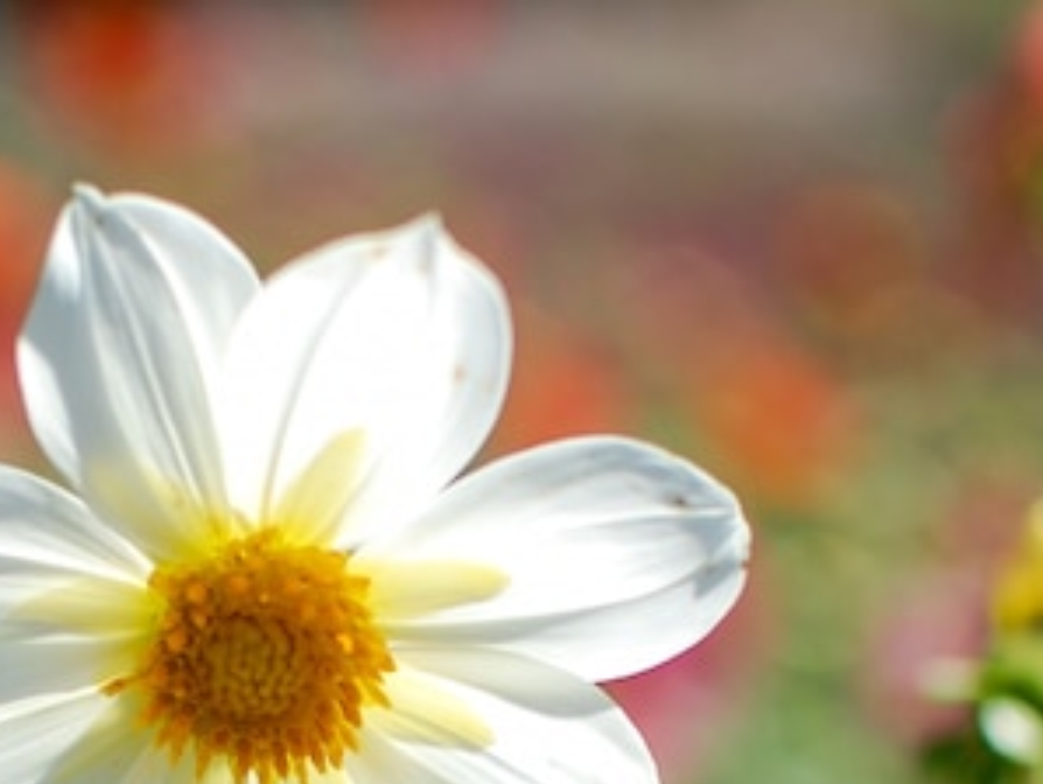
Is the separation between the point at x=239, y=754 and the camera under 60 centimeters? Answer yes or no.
Yes

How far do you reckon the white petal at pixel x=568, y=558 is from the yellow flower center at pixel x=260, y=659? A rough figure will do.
About 3 centimeters.

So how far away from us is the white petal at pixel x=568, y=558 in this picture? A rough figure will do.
That's 32 centimeters.

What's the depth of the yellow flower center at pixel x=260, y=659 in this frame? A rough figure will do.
Maybe 32 centimeters.

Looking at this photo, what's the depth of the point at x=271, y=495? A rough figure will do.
It's 33 centimeters away.

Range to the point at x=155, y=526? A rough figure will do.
Close to 33 centimeters.

